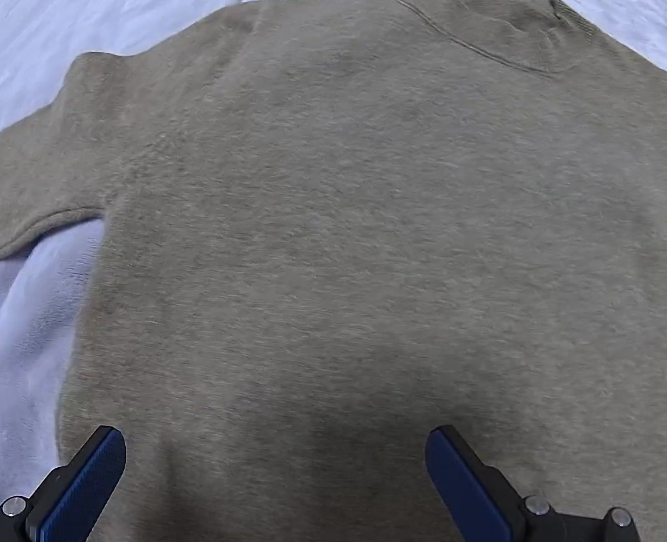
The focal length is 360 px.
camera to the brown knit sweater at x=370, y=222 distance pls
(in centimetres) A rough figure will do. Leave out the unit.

15

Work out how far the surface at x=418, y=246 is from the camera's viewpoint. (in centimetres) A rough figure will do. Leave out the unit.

14

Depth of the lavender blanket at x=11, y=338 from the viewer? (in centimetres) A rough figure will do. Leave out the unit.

14

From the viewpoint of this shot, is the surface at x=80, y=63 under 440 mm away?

yes

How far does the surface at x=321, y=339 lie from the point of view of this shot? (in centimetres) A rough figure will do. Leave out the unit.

14

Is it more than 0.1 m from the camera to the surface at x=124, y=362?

yes

